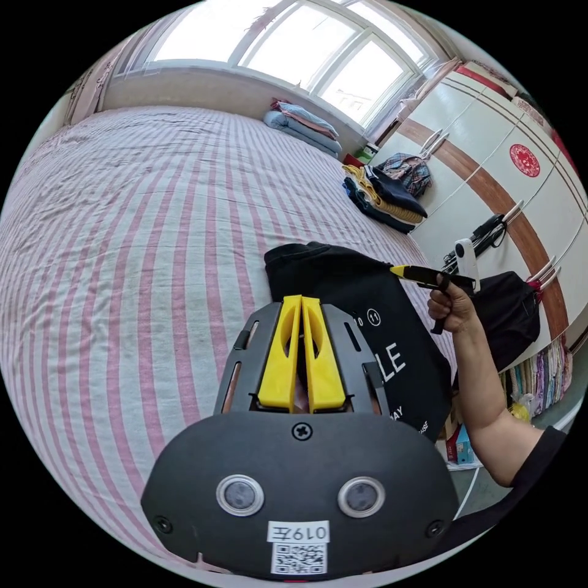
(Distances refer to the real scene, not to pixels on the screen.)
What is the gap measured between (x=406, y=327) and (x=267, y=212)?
1.113ft

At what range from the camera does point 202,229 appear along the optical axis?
0.683ft

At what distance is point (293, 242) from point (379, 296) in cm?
17.7

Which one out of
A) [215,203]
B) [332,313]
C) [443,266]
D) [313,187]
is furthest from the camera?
[443,266]

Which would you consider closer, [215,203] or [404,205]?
[215,203]

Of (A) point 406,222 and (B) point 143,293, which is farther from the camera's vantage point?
(A) point 406,222

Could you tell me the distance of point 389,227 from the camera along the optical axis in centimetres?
66.4

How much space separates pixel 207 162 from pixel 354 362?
1.606 feet

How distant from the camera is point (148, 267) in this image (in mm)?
151

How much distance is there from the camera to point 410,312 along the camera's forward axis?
0.312 meters

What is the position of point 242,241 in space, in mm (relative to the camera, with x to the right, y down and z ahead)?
(-76, -80, 231)

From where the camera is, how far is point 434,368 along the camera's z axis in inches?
10.20

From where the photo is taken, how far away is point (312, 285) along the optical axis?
0.731 ft

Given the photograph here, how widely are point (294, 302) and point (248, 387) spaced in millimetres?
65

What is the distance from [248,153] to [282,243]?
43.3 centimetres

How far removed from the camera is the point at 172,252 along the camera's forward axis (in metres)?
0.173

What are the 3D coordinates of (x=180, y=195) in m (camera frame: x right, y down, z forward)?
(-0.195, -0.172, 0.221)

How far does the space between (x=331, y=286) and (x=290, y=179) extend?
409 millimetres

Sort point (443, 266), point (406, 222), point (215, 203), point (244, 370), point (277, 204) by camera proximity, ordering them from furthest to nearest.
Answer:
point (443, 266) > point (406, 222) > point (277, 204) > point (215, 203) > point (244, 370)

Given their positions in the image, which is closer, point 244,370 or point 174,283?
point 244,370

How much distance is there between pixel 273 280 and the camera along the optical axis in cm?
20.5

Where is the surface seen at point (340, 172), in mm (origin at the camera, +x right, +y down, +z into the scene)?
(257, -723, 830)

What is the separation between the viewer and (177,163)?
26.0 cm
